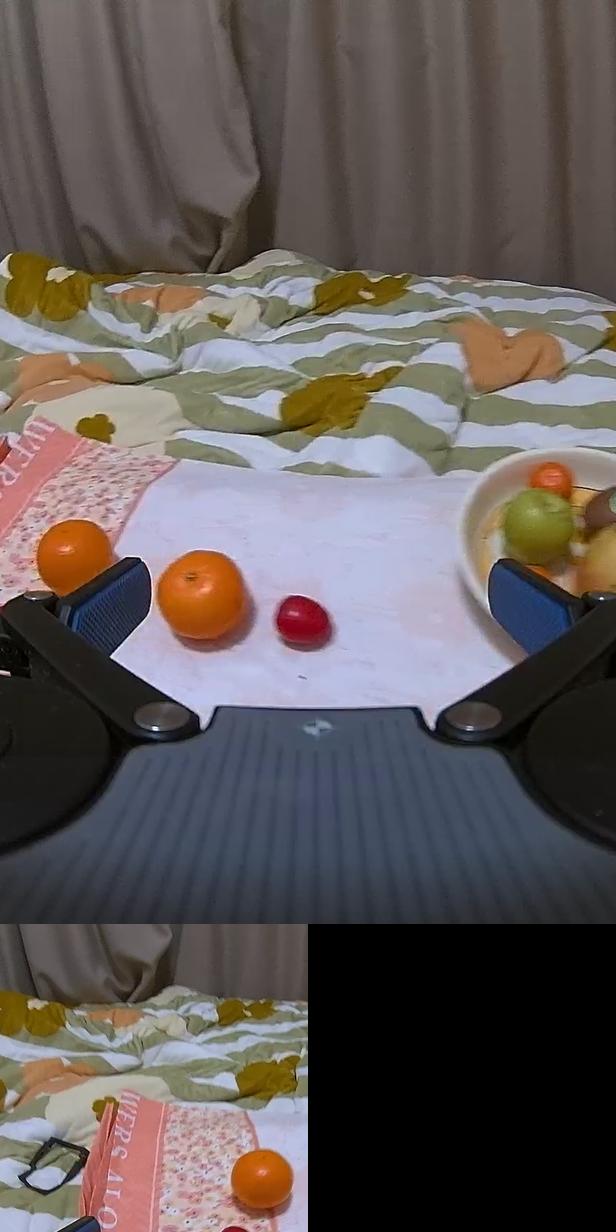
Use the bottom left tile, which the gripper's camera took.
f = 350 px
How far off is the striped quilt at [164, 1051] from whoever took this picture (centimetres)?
Roughly 96.4 centimetres.
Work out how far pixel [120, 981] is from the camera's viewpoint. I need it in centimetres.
It's 140.5 centimetres away.
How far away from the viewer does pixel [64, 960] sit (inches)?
52.0 inches.
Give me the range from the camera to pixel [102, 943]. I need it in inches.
Somewhere near 51.6 inches.
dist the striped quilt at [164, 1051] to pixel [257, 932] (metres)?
approx 0.736 metres
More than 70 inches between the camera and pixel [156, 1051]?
no
